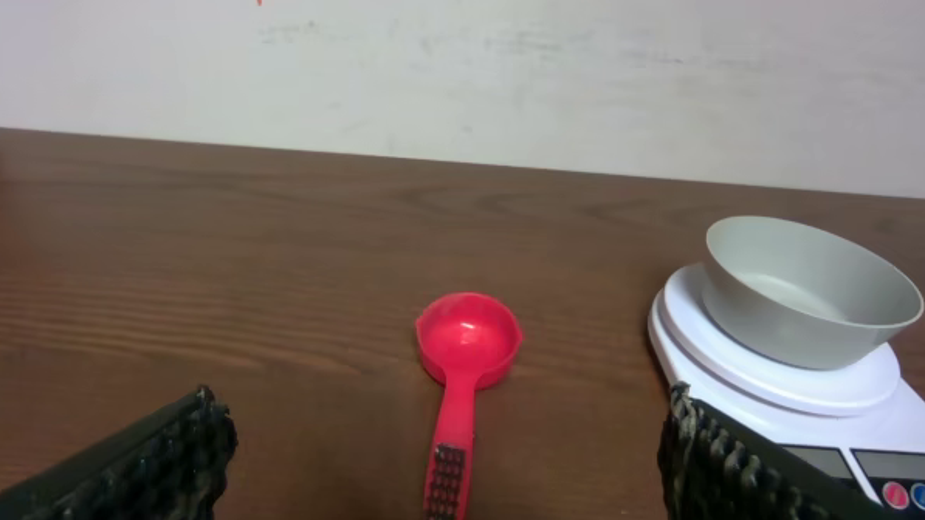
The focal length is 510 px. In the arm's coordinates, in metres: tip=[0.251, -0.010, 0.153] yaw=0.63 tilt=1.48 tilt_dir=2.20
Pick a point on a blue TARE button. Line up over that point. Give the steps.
Blue TARE button: at (918, 494)
Going straight down, the gripper lands: below the picture
Gap right in the picture ≈ 0.247 m
Gap up in the picture ≈ 0.087 m
Picture right, in the arm's axes = (cos(yaw), sin(yaw)) = (cos(0.63), sin(0.63)) = (0.808, 0.589)
Picture up, in the arm's axes = (-sin(yaw), cos(yaw)) = (-0.589, 0.808)
Move = gap right × picture right + gap up × picture up = 0.247 × (0.808, 0.589) + 0.087 × (-0.589, 0.808) = (0.148, 0.216) m
Target = tip + move = (0.251, -0.010) + (0.148, 0.216) = (0.399, 0.206) m
Distance to move = √(0.148² + 0.216²) = 0.262 m
Already lined up (within 0.02 m)? 0.262 ≥ 0.02, so no
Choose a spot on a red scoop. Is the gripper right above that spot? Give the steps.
Red scoop: at (470, 338)
Going straight down, the gripper lands: below the picture
Gap right in the picture ≈ 0.023 m
Gap up in the picture ≈ 0.191 m
Picture right, in the arm's axes = (cos(yaw), sin(yaw)) = (cos(0.63), sin(0.63)) = (0.808, 0.589)
Picture up, in the arm's axes = (-sin(yaw), cos(yaw)) = (-0.589, 0.808)
Move = gap right × picture right + gap up × picture up = 0.023 × (0.808, 0.589) + 0.191 × (-0.589, 0.808) = (-0.094, 0.168) m
Target = tip + move = (0.251, -0.010) + (-0.094, 0.168) = (0.157, 0.158) m
Distance to move = √((-0.094)² + 0.168²) = 0.193 m
Lined up (within 0.02 m)? 0.193 ≥ 0.02, so no
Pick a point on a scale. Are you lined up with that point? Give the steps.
Scale: at (852, 420)
Going straight down, the gripper lands: below the picture
Gap right in the picture ≈ 0.240 m
Gap up in the picture ≈ 0.129 m
Picture right, in the arm's axes = (cos(yaw), sin(yaw)) = (cos(0.63), sin(0.63)) = (0.808, 0.589)
Picture up, in the arm's axes = (-sin(yaw), cos(yaw)) = (-0.589, 0.808)
Move = gap right × picture right + gap up × picture up = 0.240 × (0.808, 0.589) + 0.129 × (-0.589, 0.808) = (0.118, 0.246) m
Target = tip + move = (0.251, -0.010) + (0.118, 0.246) = (0.369, 0.236) m
Distance to move = √(0.118² + 0.246²) = 0.273 m
Lined up (within 0.02 m)? 0.273 ≥ 0.02, so no
